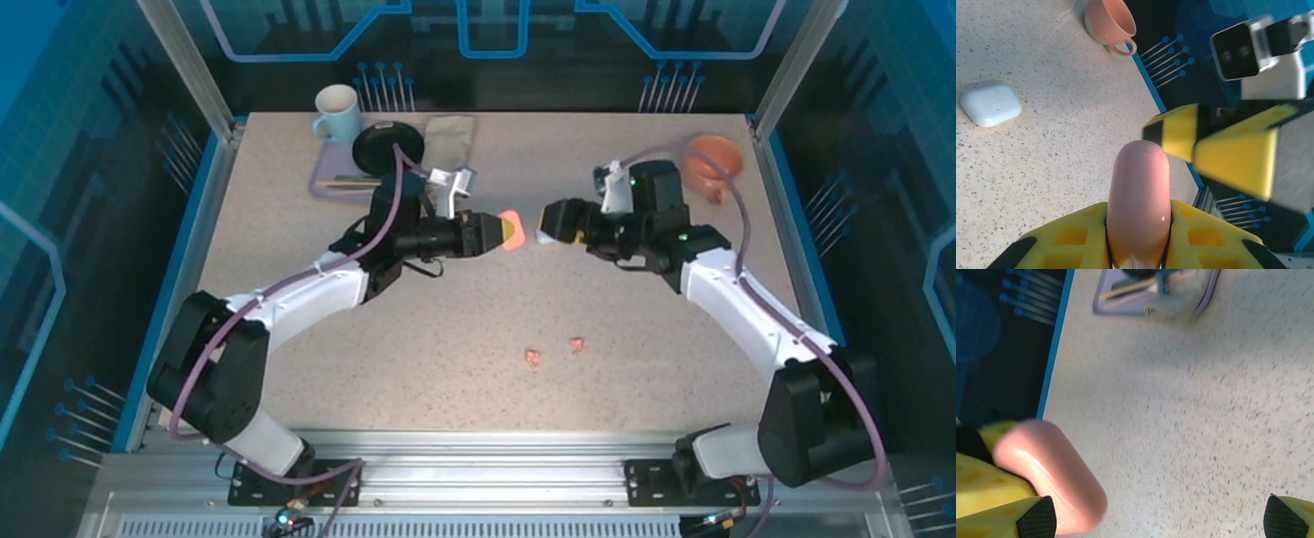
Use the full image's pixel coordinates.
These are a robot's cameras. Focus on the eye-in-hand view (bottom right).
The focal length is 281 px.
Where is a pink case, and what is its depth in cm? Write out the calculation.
Pixel: (1050, 475)
Edge pixels: (1011, 428), (1097, 525)
Span in pixels = sqrt((1097 - 1011)^2 + (525 - 428)^2) = 130 px
Real span: about 5.8 cm
Distance from the camera = focal length * real span / span in pixels = 281 * 5.8 / 130 = 12.5 cm
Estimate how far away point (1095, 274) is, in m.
0.61
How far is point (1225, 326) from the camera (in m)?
0.33
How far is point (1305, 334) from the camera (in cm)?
25.8
